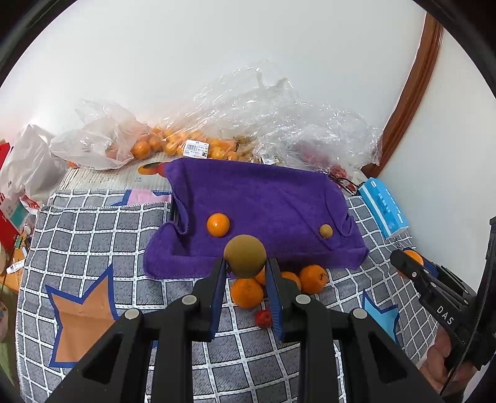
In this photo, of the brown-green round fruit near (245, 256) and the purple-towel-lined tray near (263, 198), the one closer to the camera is the brown-green round fruit.
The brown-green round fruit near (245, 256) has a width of 2.5 cm.
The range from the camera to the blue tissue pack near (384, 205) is 37.3 cm.
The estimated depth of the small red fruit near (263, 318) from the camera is 20.7 cm.
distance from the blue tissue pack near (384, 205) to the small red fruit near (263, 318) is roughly 38.8 cm
